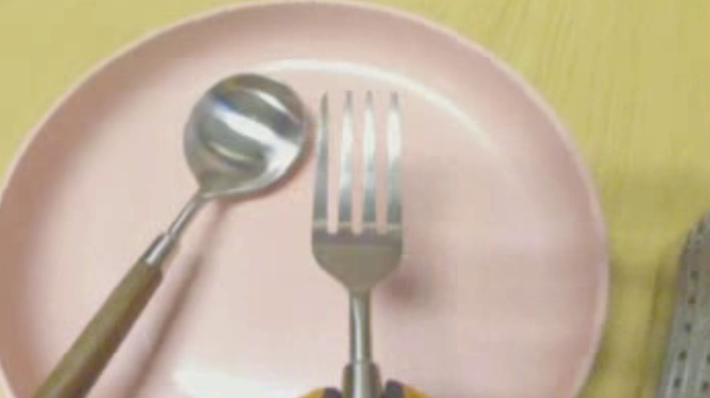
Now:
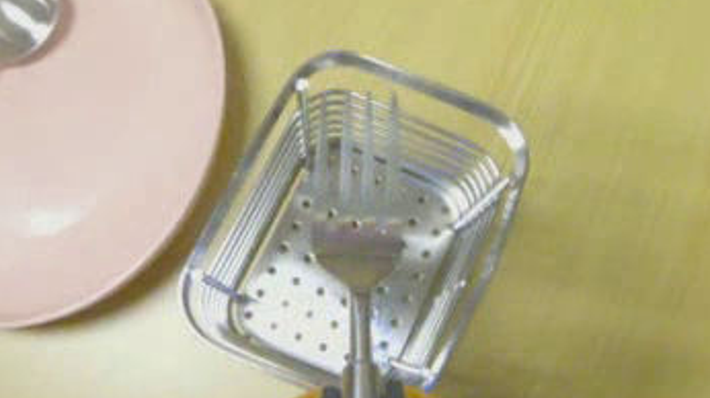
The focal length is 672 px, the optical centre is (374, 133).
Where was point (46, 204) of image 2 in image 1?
hidden
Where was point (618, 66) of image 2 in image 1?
out of view
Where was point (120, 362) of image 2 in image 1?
out of view
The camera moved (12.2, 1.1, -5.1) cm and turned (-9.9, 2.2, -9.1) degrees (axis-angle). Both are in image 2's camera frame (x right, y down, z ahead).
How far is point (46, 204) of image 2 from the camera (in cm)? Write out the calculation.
Match in image 1: hidden, so can't triangulate
Depth ≈ 27.2 cm
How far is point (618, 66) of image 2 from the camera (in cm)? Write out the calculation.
Match in image 1: out of view, so can't triangulate
Depth ≈ 31.7 cm
